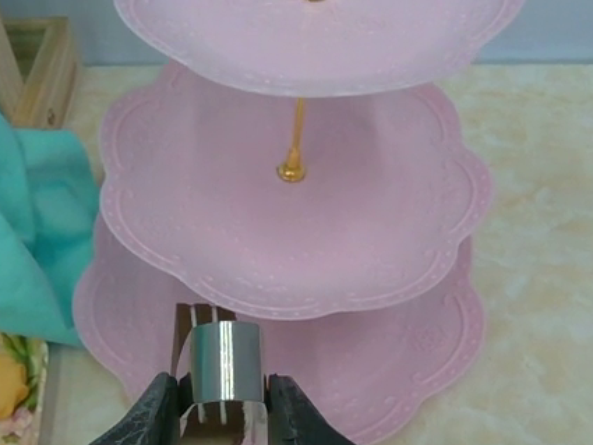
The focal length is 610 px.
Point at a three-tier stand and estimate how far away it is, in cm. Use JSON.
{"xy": [297, 187], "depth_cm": 31.9}
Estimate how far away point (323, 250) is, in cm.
29.5
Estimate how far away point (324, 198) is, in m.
0.317
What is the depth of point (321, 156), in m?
0.332
